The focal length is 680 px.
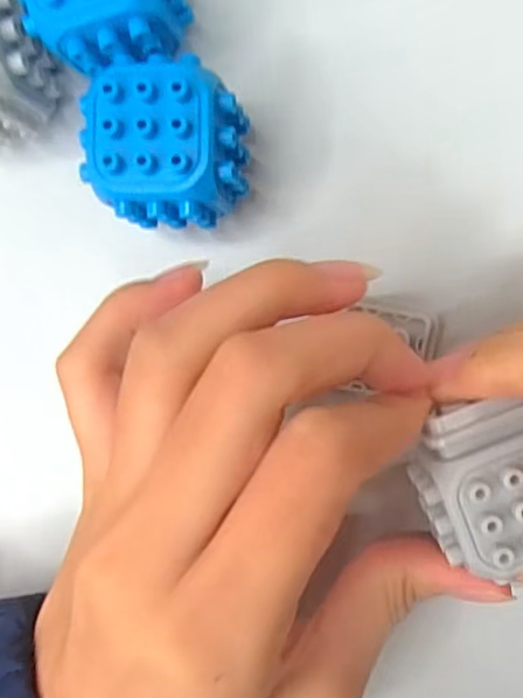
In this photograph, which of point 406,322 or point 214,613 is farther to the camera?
point 406,322

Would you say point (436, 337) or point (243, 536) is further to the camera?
point (436, 337)

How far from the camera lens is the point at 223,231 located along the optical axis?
0.192 meters

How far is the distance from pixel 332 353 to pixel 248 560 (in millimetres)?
42

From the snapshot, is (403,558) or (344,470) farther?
(403,558)

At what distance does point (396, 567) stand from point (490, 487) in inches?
1.29

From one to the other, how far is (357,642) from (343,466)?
2.28 inches

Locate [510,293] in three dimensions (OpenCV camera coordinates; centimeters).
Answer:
(6.6, -1.5, 17.6)

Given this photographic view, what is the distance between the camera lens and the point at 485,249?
0.178 meters

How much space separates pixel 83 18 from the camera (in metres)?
0.166

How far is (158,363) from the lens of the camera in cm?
13.2

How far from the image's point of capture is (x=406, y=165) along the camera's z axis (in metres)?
0.182

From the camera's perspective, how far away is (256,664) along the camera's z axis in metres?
0.121

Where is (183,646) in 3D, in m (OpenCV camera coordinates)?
(-0.013, 0.052, 0.117)

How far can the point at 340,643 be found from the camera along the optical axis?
15.2cm

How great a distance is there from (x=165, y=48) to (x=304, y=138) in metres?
0.041

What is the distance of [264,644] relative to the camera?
0.397ft

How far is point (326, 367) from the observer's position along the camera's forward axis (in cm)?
13.0

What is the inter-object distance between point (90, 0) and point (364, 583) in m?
0.150

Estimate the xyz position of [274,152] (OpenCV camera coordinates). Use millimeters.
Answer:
(4, -54, 189)
